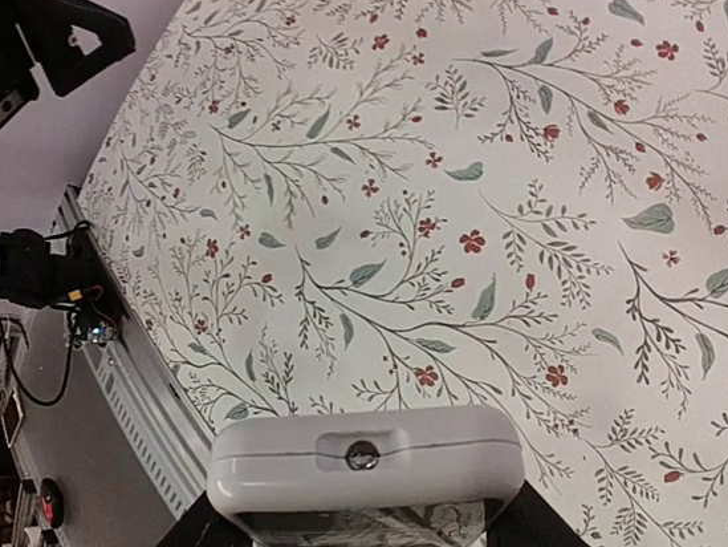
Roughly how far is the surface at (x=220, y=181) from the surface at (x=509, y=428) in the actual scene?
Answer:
42.0 centimetres.
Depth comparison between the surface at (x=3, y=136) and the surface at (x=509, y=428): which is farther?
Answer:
The surface at (x=3, y=136).
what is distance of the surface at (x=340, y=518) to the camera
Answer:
6.6 centimetres.
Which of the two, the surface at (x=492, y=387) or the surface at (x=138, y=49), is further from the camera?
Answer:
The surface at (x=138, y=49).
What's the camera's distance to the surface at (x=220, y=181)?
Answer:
43.5 centimetres.
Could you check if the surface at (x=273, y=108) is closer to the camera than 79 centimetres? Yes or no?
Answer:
Yes.
